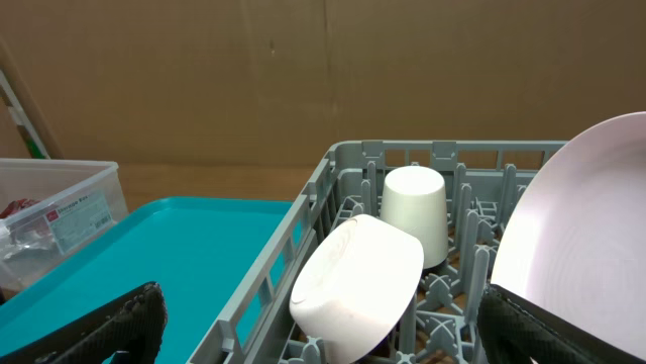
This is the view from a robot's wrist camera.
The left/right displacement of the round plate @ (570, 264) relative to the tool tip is seventeen centimetres to the right.
